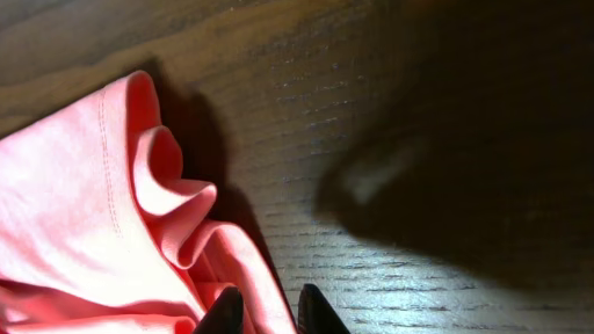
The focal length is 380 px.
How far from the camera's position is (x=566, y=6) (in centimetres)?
8.2

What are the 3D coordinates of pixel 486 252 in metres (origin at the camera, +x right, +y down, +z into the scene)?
(0.048, 0.022, 0.099)

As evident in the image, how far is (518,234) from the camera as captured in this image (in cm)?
9.5

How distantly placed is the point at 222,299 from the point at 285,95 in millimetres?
62

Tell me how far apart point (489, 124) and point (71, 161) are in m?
0.14

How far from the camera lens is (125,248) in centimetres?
13.1

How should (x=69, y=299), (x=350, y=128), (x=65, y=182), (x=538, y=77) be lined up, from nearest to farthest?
(x=538, y=77), (x=350, y=128), (x=65, y=182), (x=69, y=299)

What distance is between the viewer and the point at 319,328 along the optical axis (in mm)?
70

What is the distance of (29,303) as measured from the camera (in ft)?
0.58

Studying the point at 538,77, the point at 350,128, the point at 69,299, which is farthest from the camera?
the point at 69,299

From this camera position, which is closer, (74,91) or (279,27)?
(279,27)

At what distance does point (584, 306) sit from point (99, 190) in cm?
14.8

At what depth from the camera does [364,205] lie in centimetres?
11.0

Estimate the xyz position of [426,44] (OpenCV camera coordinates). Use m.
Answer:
(0.031, -0.030, 0.095)

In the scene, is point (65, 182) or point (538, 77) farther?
point (65, 182)

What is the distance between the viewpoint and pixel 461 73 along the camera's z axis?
0.09m

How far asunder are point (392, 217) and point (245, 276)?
56 millimetres

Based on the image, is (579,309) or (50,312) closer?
(579,309)

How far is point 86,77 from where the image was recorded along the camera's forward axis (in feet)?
0.49

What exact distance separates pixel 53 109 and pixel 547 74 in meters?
0.18

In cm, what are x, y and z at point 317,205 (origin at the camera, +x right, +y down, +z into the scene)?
(0.6, 1.2, 11.7)

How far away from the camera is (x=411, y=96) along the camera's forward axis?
0.10 meters

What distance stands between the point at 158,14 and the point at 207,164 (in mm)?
54
